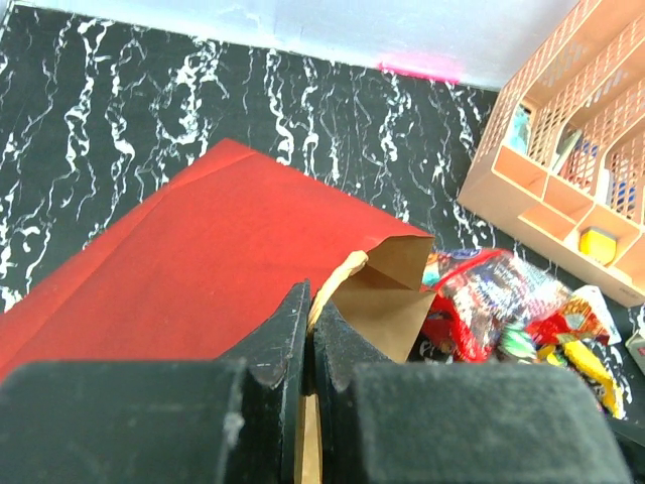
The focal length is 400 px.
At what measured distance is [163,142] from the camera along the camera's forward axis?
530 mm

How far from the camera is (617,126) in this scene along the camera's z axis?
2.096 feet

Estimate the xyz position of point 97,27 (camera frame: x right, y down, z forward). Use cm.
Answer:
(-32.6, -32.3, 58.2)

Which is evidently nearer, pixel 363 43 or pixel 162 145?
pixel 162 145

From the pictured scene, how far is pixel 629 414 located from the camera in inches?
21.21

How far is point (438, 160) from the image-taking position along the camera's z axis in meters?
0.647

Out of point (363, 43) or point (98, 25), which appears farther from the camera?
point (363, 43)

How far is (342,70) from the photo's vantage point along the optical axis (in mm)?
679

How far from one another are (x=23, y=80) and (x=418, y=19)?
59.4cm

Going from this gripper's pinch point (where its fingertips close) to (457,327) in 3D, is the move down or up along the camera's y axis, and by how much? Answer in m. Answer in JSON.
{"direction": "down", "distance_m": 0.066}

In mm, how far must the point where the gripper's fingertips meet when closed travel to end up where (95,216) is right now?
411

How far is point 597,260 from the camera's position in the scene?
0.587 metres

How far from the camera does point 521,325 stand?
41.0cm

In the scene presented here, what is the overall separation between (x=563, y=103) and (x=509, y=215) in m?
0.253

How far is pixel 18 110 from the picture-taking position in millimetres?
495

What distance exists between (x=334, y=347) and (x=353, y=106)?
0.617m

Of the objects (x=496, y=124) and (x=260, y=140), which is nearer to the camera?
(x=260, y=140)

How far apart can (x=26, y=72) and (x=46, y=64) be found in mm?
28

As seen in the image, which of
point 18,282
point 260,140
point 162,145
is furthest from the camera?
point 260,140

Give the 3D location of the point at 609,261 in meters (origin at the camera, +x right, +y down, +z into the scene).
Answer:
(0.440, 0.026, 0.585)

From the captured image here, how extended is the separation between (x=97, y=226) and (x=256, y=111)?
27.8cm

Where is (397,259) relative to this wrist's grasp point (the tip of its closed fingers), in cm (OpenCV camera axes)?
(4.4, -1.1, 5.6)

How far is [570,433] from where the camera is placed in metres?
0.030

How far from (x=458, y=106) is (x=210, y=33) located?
447 mm

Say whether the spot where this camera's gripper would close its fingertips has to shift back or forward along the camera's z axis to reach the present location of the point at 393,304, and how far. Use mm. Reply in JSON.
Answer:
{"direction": "forward", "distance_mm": 61}

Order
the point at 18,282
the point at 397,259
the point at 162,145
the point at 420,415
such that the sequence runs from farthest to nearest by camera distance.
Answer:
the point at 162,145
the point at 18,282
the point at 397,259
the point at 420,415

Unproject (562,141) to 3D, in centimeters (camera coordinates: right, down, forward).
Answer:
(44.7, -18.6, 70.6)
